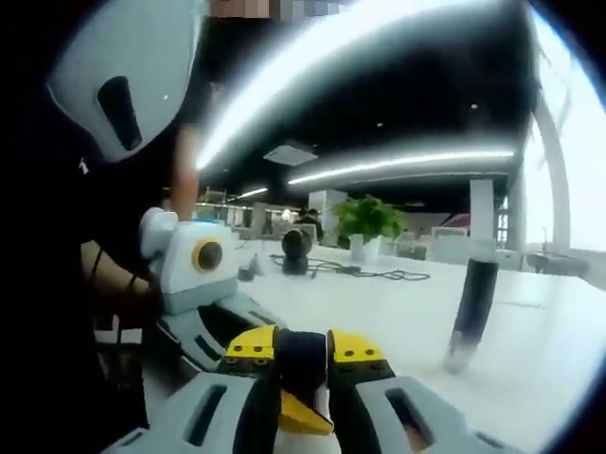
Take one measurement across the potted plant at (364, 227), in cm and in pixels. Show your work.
Physical size ≈ 25.8 cm
Opposite edges: (347, 238), (396, 210)
Size in pixels = √((396 − 347)² + (238 − 210)²) = 56 px
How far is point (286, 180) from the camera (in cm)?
504.4
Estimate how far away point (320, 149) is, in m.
3.70
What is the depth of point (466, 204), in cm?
370.6
